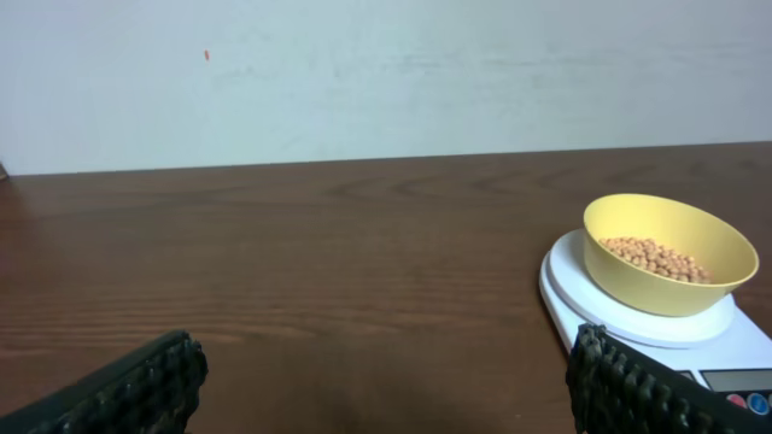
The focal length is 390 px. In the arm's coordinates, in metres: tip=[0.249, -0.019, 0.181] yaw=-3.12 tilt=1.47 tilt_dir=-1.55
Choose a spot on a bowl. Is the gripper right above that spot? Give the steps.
Bowl: at (670, 252)
Spot straight below the gripper: below the picture
Offset right in the picture ≈ 0.247 m
Offset up in the picture ≈ 0.210 m
Picture right, in the arm's axes = (cos(yaw), sin(yaw)) = (cos(-3.12), sin(-3.12)) = (-1.000, -0.022)
Picture up, in the arm's axes = (-sin(yaw), cos(yaw)) = (0.022, -1.000)
Move = offset right · picture right + offset up · picture up = 0.247 · (-1.000, -0.022) + 0.210 · (0.022, -1.000) = (-0.242, -0.215) m
Target = tip + move = (0.249, -0.019) + (-0.242, -0.215) = (0.007, -0.234) m
Length of the move = √((-0.242)² + (-0.215)²) = 0.324 m
Lined up (within 0.02 m)? 0.324 ≥ 0.02, so no
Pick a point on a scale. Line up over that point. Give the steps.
Scale: at (579, 293)
Spot straight below the gripper: below the picture
Offset right in the picture ≈ 0.152 m
Offset up in the picture ≈ 0.170 m
Picture right, in the arm's axes = (cos(yaw), sin(yaw)) = (cos(-3.12), sin(-3.12)) = (-1.000, -0.022)
Picture up, in the arm's axes = (-sin(yaw), cos(yaw)) = (0.022, -1.000)
Move = offset right · picture right + offset up · picture up = 0.152 · (-1.000, -0.022) + 0.170 · (0.022, -1.000) = (-0.148, -0.173) m
Target = tip + move = (0.249, -0.019) + (-0.148, -0.173) = (0.101, -0.192) m
Length of the move = √((-0.148)² + (-0.173)²) = 0.228 m
Lined up before moving (within 0.02 m)? 0.228 ≥ 0.02, so no
